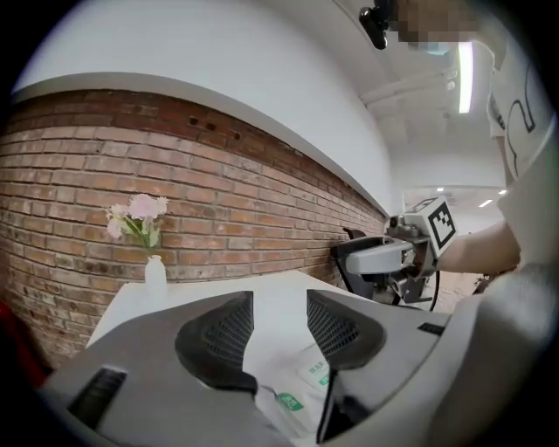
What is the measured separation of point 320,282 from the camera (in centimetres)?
60.1

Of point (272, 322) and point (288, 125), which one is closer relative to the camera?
point (272, 322)

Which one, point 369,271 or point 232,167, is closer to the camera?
point 369,271

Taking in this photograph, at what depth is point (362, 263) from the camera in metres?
0.133

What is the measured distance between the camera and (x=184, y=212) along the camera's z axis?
1.359 ft

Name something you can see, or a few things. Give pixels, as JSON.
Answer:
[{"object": "pack", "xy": [293, 384]}]

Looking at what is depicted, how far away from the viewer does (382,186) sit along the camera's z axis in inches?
60.13

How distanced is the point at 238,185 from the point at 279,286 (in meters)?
0.465

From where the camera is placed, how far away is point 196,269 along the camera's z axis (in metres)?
0.443

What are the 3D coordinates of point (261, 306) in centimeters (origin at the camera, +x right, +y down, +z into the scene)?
(-5.7, 26.0, 37.1)

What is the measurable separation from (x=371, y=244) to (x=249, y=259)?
1.630 feet

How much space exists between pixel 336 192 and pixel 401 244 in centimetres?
97.2

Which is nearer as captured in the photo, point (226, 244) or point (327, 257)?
point (226, 244)

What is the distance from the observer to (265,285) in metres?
0.527

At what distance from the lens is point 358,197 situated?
4.304 feet

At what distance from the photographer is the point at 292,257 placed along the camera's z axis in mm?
745

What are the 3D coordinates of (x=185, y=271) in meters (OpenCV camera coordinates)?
(-0.354, 0.177, 0.417)

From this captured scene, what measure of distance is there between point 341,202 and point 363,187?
0.260 metres
